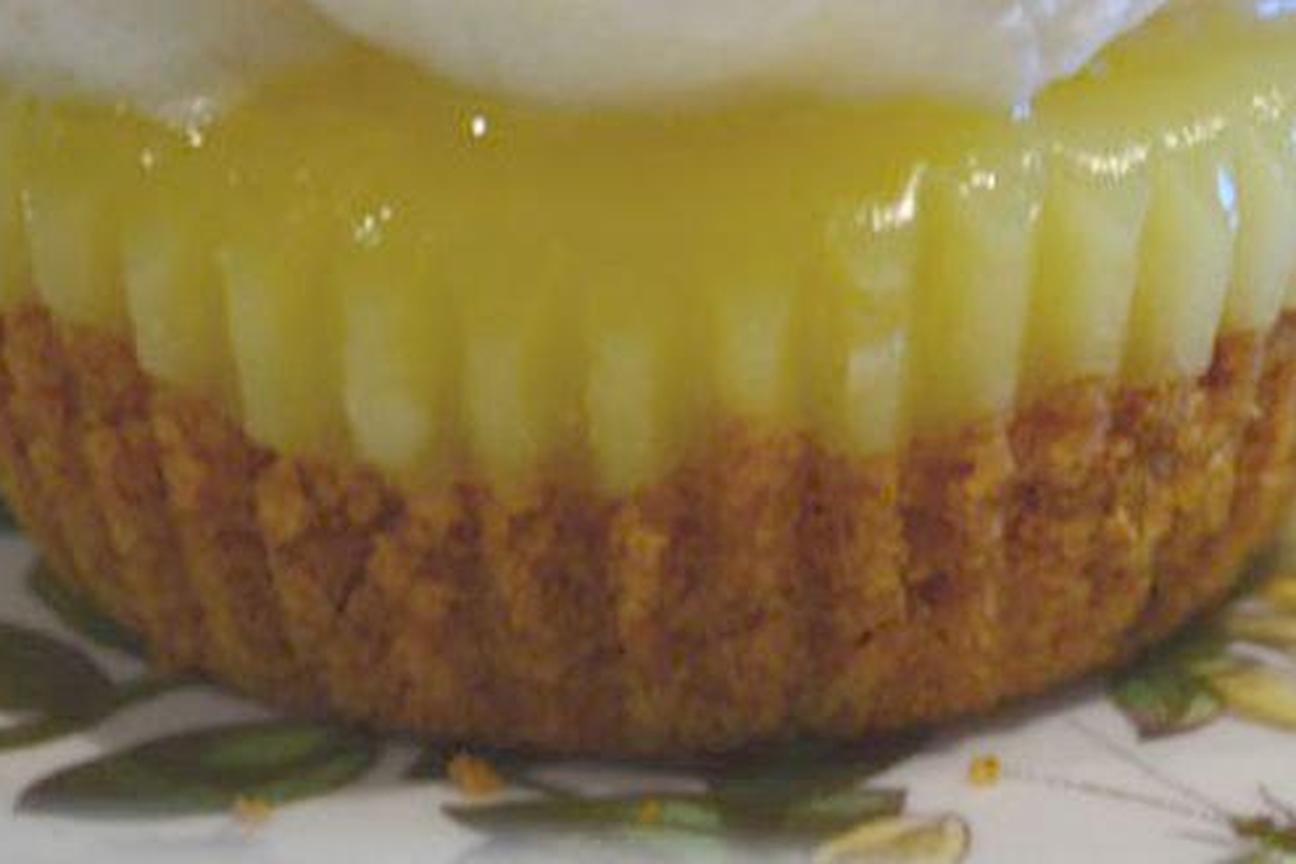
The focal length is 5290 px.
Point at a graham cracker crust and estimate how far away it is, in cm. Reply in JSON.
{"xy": [654, 562], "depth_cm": 22.2}
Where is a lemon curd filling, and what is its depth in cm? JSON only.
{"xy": [662, 233], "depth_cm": 21.7}
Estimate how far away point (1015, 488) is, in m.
0.226
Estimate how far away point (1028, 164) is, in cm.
22.1
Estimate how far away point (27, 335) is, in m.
0.231
